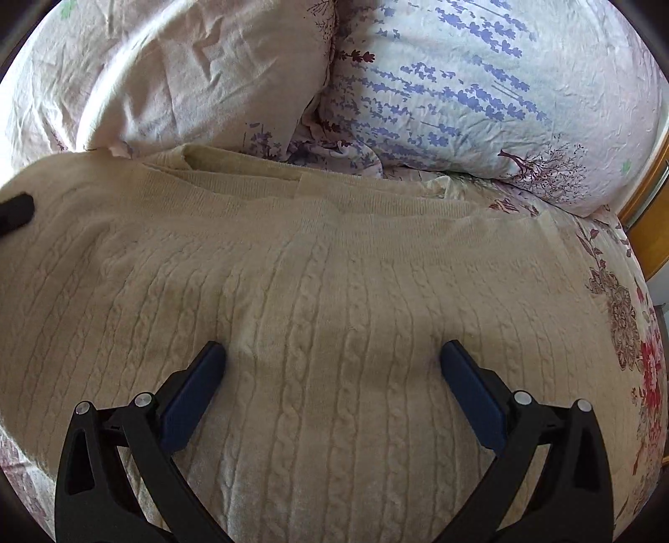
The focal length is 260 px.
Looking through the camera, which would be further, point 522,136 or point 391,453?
point 522,136

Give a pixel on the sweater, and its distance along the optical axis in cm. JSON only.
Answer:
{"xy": [318, 293], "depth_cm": 11.1}

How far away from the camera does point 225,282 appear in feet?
0.362

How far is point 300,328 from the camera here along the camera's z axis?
0.100 metres

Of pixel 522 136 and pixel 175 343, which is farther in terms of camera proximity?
pixel 522 136

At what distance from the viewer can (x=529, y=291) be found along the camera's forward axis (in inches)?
4.73

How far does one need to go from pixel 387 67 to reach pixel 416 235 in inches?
4.74

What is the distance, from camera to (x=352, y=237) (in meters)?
0.138

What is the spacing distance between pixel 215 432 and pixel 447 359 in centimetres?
9.7

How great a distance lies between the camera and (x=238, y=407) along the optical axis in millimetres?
84

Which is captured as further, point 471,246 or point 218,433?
point 471,246

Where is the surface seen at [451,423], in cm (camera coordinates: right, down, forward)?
(4.7, 6.1, 8.2)

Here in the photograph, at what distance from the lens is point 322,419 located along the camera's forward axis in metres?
0.083

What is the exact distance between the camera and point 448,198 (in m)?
0.169

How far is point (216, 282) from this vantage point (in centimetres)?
11.0

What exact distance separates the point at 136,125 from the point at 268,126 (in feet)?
0.318

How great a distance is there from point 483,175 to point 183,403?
0.263 metres

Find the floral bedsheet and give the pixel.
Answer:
(627, 313)

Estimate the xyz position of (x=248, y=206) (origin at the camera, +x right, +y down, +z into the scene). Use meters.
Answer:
(-0.051, -0.038, 0.145)
